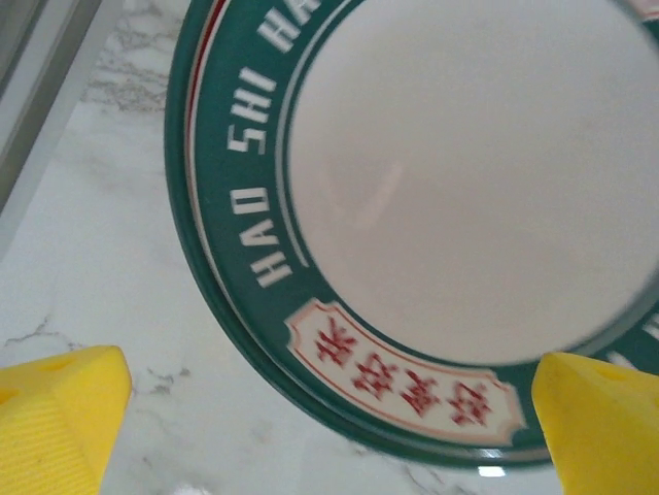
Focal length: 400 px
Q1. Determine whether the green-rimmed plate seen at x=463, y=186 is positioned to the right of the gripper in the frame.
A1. Yep.

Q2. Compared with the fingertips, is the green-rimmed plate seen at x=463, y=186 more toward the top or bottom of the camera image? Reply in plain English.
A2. The green-rimmed plate seen at x=463, y=186 is nearer the top of the camera image than the fingertips.

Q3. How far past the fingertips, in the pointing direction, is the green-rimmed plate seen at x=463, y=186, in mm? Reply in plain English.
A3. 57 mm.

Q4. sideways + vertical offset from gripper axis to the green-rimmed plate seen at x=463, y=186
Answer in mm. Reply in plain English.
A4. Shift 42 mm right and 25 mm up.

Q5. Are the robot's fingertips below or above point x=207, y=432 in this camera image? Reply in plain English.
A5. The robot's fingertips appear above point x=207, y=432 in the camera image.

